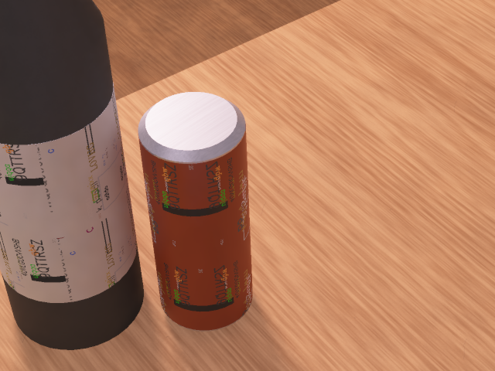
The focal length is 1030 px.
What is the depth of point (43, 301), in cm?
54.7
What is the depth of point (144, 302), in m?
0.597
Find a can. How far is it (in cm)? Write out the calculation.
Position in the image: (199, 208)
Edge pixels: (149, 214), (248, 209)
Apparent size = √((248 − 149)² + (214 − 209)²) = 99 px
True size ≈ 5.1 cm
Depth = focal length × true size / apparent size = 1030 × 5.1 / 99 = 53.1 cm
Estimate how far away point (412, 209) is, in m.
0.646
